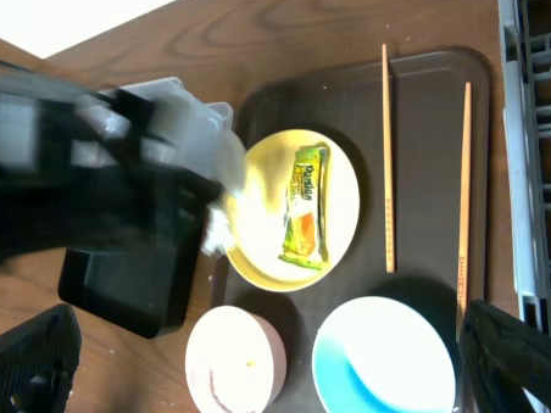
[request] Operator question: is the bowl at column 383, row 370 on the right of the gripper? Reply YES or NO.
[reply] YES
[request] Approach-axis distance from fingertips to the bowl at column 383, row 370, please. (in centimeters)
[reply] 19.1
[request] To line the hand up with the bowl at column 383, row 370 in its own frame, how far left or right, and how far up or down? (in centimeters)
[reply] 11.1 to the right, 23.0 down
